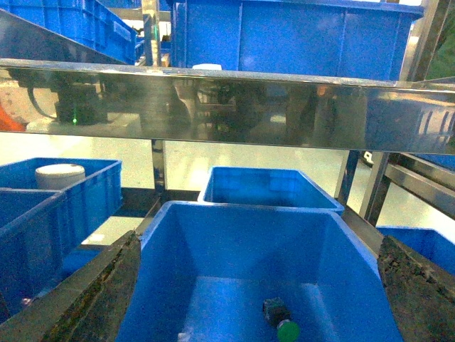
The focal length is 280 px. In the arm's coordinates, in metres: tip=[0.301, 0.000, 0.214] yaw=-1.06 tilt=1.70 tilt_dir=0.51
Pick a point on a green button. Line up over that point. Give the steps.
Green button: at (281, 323)
Where the gripper would land: below the picture
Error right in the picture ≈ 0.086 m
Error up in the picture ≈ 0.249 m
Picture right, in the arm's axes = (cos(yaw), sin(yaw)) = (cos(-1.06), sin(-1.06)) = (0.489, -0.872)
Picture up, in the arm's axes = (-sin(yaw), cos(yaw)) = (0.872, 0.489)
Move = error right × picture right + error up × picture up = 0.086 × (0.489, -0.872) + 0.249 × (0.872, 0.489) = (0.259, 0.047) m
Target = tip + move = (0.301, 0.000) + (0.259, 0.047) = (0.560, 0.047) m
Length of the move = √(0.259² + 0.047²) = 0.263 m
Lined up already (within 0.02 m)? 0.263 ≥ 0.02, so no
